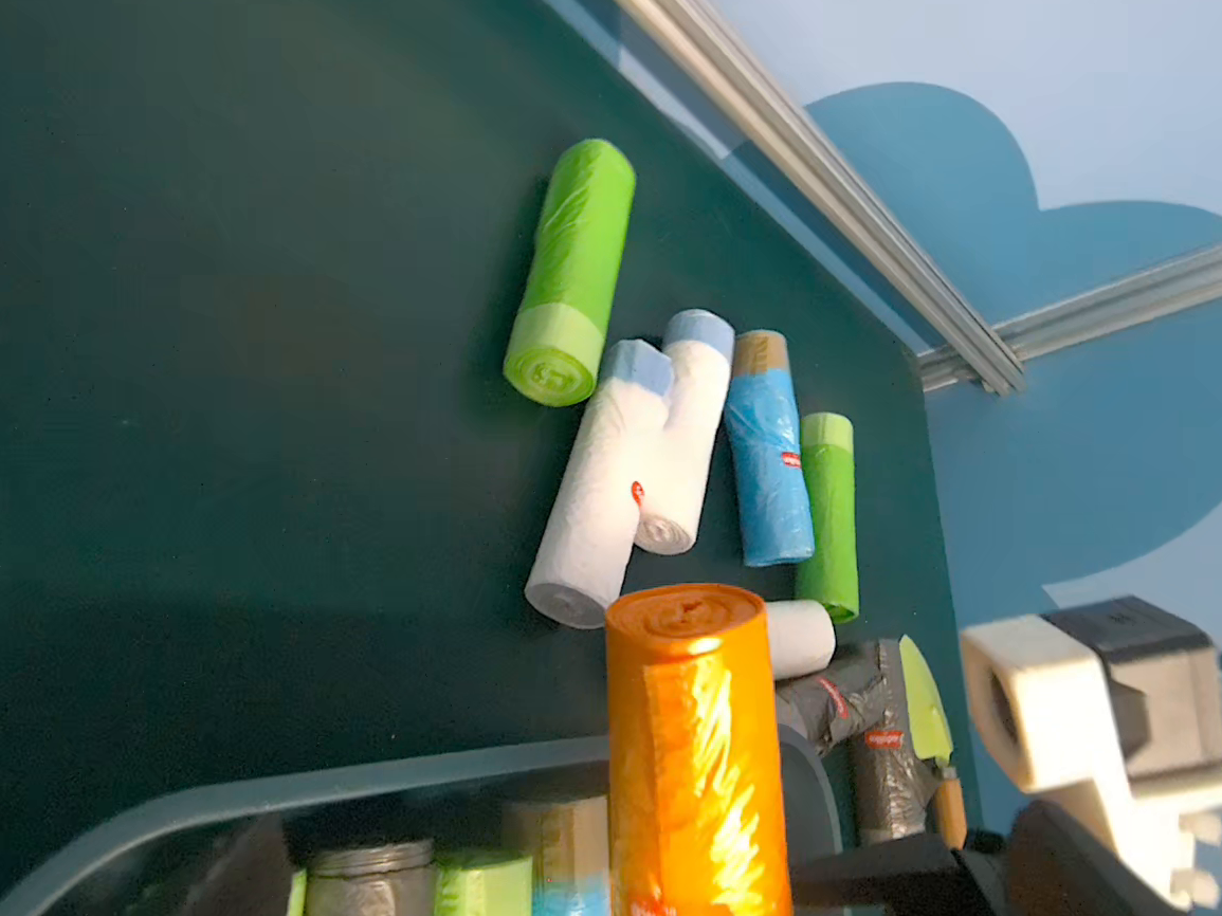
### Looking at the green roll seen at 580,238, how wide is it? Measure in cm.
about 4 cm

### How far is it from the blue roll seen at 763,423 over to the green roll seen at 580,238? Measure in cm.
about 17 cm

### So how long's the green roll seen at 580,238? Measure in cm.
about 14 cm

